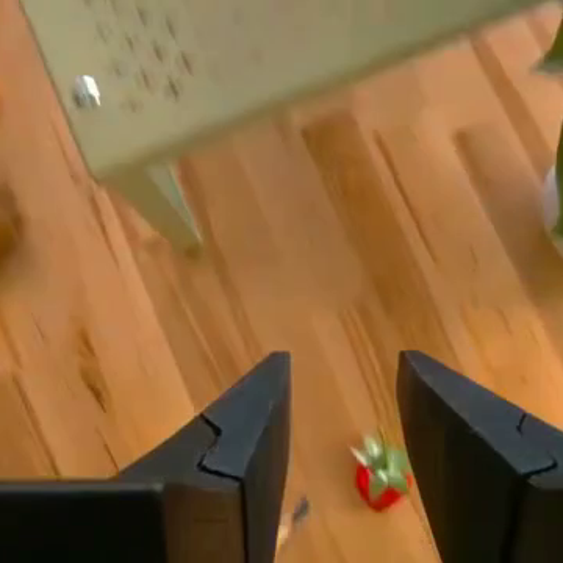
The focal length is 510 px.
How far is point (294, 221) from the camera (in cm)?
32.7
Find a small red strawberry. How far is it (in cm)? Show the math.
Pixel: (380, 473)
Edge pixels: (372, 435), (390, 506)
Size in pixels = sqrt((390 - 372)^2 + (506 - 435)^2) = 73 px
True size ≈ 4.2 cm
Depth = focal length * true size / size in pixels = 510 * 4.2 / 73 = 29.3 cm
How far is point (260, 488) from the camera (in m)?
0.068
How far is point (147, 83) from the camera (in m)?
0.173
